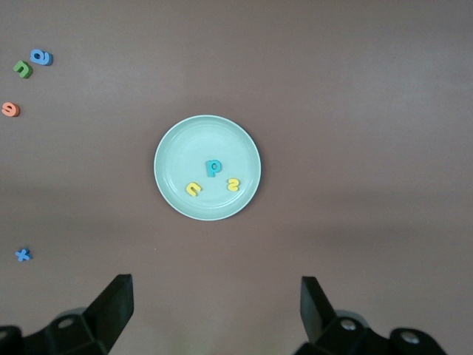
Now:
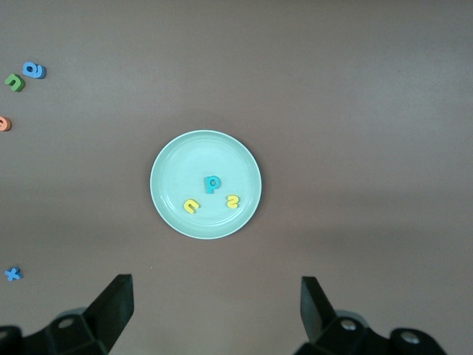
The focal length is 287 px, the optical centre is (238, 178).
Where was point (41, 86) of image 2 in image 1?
[48, 72]
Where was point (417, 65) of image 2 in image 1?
[412, 52]
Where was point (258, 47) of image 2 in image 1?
[258, 35]
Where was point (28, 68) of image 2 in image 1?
[35, 55]
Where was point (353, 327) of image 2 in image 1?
on the gripper
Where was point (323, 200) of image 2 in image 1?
[320, 184]
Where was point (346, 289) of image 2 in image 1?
[343, 269]
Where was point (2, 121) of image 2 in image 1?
[11, 107]
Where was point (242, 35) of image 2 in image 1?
[242, 23]
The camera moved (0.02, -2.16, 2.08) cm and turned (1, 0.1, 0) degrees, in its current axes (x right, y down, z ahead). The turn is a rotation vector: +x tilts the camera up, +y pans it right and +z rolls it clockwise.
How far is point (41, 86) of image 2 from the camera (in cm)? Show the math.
Same point in image 1: (48, 72)
Lens distortion: small
With the camera's turn undone = (48, 72) rotated by (-1, -0.1, 0) degrees = (48, 78)
Parallax in y = 78 - 86 = -8 px, too small to triangulate
Depth ~ 51.1 cm
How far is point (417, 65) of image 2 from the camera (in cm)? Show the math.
Same point in image 1: (412, 52)
Lens distortion: small
With the camera's turn undone = (412, 52) rotated by (-1, -0.1, 0) degrees = (410, 58)
Parallax in x = 410 - 417 = -7 px, too small to triangulate
Depth ~ 49.1 cm
